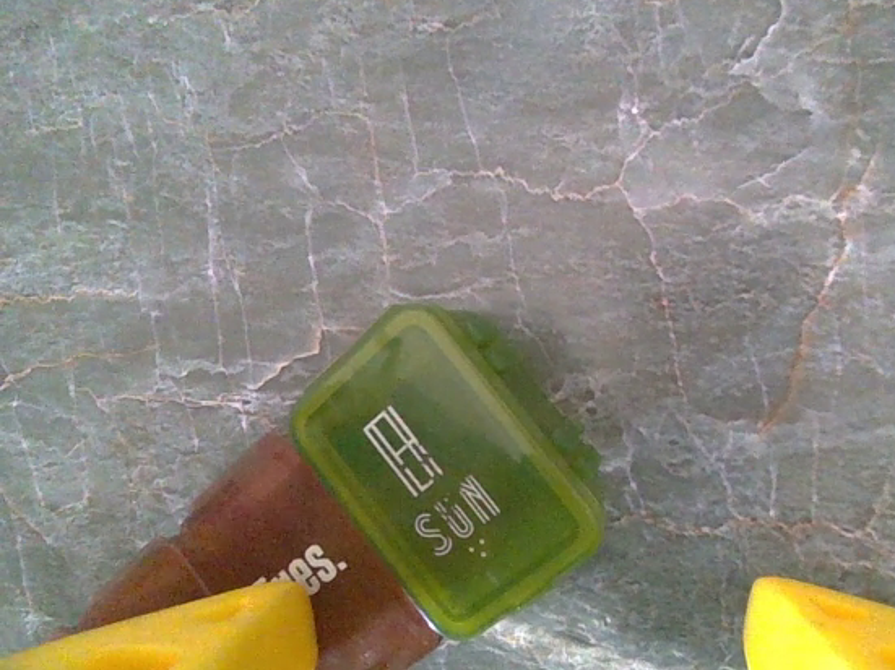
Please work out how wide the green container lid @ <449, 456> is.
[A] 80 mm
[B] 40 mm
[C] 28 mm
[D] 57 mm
[B] 40 mm

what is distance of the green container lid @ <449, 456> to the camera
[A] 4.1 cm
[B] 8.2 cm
[B] 8.2 cm

